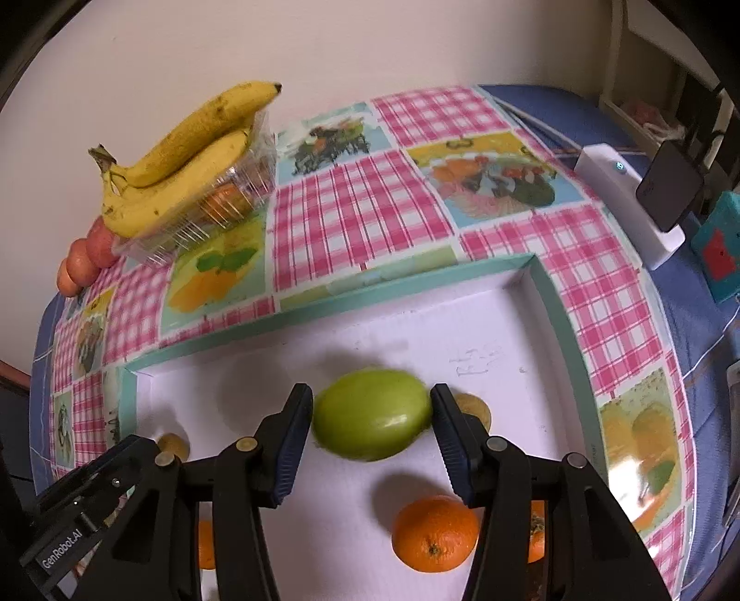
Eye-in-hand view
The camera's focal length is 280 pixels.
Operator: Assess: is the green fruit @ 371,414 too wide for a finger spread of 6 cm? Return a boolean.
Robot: False
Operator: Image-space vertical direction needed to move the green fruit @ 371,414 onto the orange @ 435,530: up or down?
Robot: down
